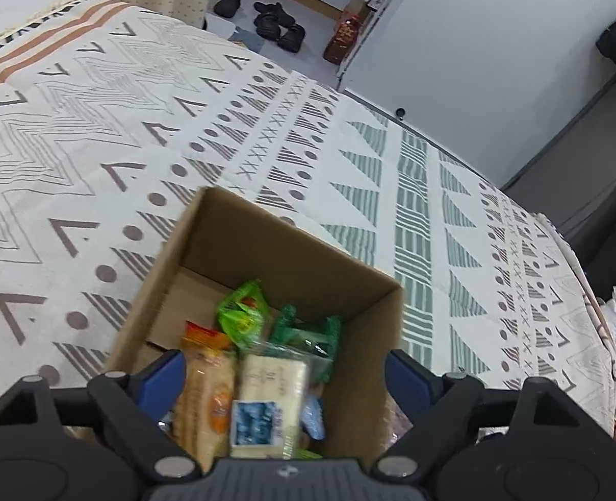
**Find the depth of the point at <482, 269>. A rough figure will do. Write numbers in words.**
four hundred ninety-nine millimetres

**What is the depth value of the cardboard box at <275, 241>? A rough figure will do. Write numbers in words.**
two hundred forty-five millimetres

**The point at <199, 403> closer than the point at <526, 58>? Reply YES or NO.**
YES

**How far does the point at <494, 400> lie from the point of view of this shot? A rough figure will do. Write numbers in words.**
eighty-four millimetres

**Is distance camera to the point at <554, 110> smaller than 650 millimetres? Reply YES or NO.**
NO

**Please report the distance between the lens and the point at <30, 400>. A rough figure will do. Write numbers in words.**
seventy-one millimetres

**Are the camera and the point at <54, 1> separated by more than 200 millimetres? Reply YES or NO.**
YES

